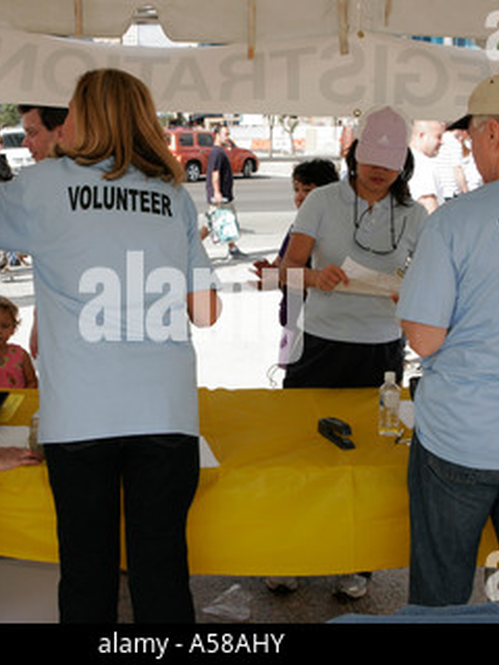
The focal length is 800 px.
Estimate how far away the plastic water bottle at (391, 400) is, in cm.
229.9
